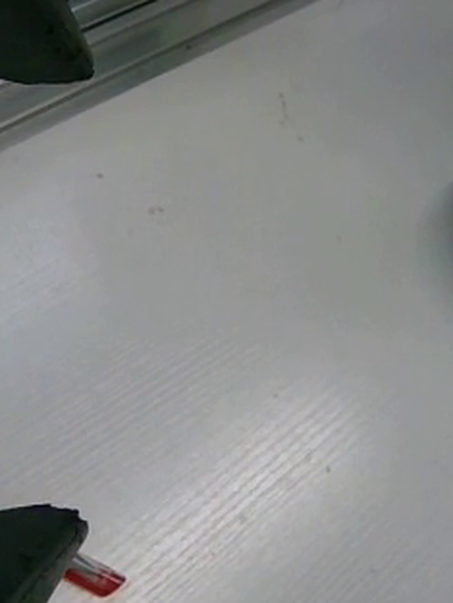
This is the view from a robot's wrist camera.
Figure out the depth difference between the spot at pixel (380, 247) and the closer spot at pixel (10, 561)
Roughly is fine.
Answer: The spot at pixel (380, 247) sits 37 cm further back.
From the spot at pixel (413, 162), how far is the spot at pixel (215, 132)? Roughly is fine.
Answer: Roughly 14 cm.
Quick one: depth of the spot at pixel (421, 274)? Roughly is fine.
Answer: Looks like 48 cm.
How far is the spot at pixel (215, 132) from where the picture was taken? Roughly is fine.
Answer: I'd estimate 49 cm.
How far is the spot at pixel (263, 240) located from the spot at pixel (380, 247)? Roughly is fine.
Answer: Approximately 8 cm.
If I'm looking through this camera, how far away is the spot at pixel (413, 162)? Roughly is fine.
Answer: About 52 cm from the camera.
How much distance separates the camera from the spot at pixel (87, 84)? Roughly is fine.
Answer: 49 cm or so.
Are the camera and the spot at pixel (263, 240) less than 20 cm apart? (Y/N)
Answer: N.
